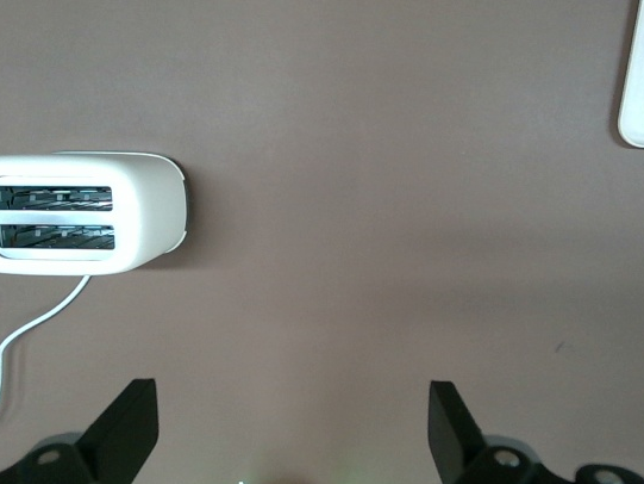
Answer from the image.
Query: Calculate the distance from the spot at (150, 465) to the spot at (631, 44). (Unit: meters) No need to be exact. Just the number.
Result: 0.90
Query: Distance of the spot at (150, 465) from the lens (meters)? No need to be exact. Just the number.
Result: 0.71
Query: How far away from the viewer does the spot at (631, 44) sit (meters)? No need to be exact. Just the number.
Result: 0.59
